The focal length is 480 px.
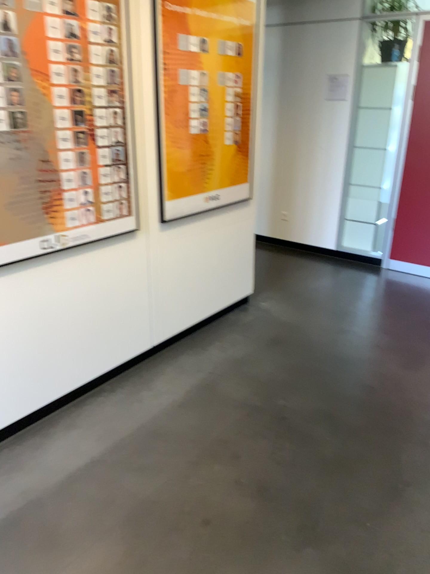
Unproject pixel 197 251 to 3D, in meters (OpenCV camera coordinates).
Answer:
(-0.11, -0.19, 3.08)

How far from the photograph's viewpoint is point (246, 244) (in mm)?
3553

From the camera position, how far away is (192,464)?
2.13 m

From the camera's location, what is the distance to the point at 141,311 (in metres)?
2.80

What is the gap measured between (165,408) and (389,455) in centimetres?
112

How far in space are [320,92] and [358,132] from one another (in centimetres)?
53

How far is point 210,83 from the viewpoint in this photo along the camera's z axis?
2.78 meters

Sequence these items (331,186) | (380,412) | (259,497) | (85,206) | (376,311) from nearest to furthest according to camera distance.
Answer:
1. (259,497)
2. (85,206)
3. (380,412)
4. (376,311)
5. (331,186)

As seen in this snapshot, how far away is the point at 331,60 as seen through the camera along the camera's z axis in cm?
439

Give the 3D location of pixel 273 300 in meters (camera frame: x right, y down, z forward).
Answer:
(0.48, 0.16, 3.88)

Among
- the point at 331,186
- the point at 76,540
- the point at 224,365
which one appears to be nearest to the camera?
the point at 76,540

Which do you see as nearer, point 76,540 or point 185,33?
point 76,540

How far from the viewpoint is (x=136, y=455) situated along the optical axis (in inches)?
85.8

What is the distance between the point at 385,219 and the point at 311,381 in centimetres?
237

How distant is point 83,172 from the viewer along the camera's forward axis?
222 centimetres

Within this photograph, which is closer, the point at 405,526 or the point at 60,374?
the point at 405,526

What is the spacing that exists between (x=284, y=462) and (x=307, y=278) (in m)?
2.44

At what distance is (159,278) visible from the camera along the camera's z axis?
2852 mm

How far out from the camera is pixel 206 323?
3.43m

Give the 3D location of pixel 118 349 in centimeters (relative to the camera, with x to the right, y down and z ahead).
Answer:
(-54, 39, 271)

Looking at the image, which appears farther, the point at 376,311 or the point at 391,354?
the point at 376,311

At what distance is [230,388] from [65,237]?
1.23m

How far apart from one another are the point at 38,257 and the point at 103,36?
1.04 m
